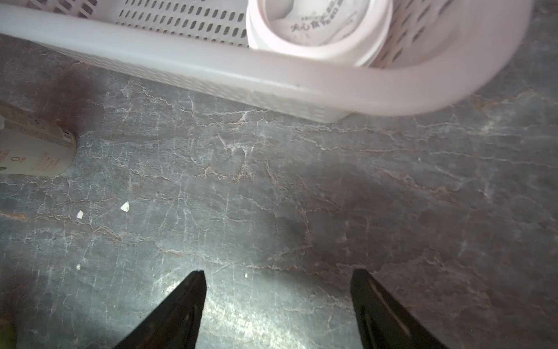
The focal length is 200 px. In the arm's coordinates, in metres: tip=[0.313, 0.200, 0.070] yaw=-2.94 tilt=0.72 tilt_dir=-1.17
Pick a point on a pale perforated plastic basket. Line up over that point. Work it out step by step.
Pale perforated plastic basket: pixel (332, 81)
Spot straight below the gripper: (289, 260)
Offset right in the picture: about 0.026 m
Offset up in the picture: about 0.065 m
Picture right, in the arm's axes = (cos(yaw), sin(yaw)) = (cos(-2.94), sin(-2.94)) = (-0.980, -0.200)
Picture up, in the arm's axes = (-sin(yaw), cos(yaw)) = (0.200, -0.980)
Move = offset right * picture right + offset up * picture up = 0.026 * (-0.980, -0.200) + 0.065 * (0.200, -0.980) = (-0.012, -0.069) m
New position = tip + move = (0.313, 0.200) + (-0.012, -0.069) = (0.301, 0.131) m
Length of the move = sqrt((-0.012)^2 + (-0.069)^2) = 0.070 m
Already lined up (within 0.02 m)? 0.070 >= 0.02, so no
